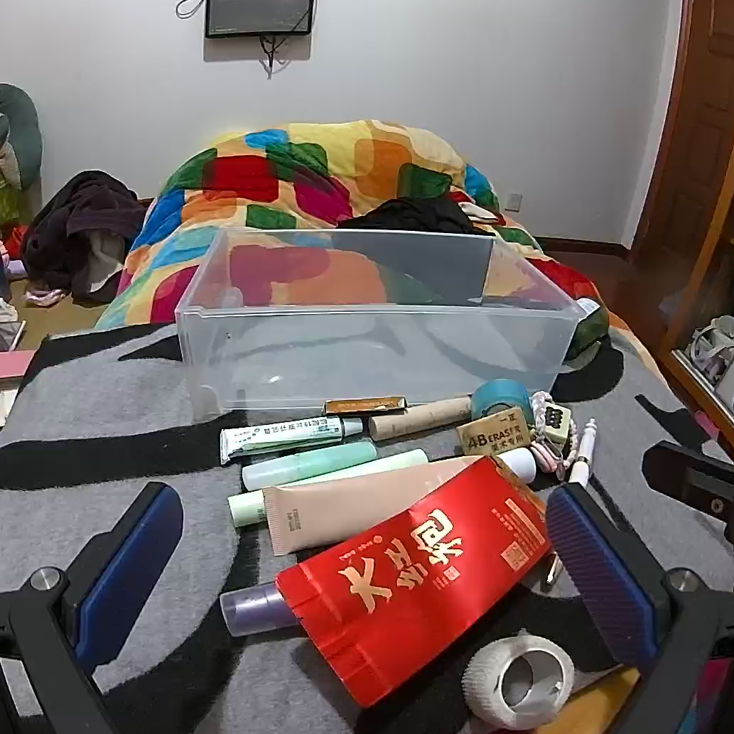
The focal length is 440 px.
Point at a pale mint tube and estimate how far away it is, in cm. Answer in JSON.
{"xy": [298, 434], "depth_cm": 24.2}
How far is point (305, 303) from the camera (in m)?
0.396
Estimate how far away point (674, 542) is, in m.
0.193
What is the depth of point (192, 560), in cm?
17.7
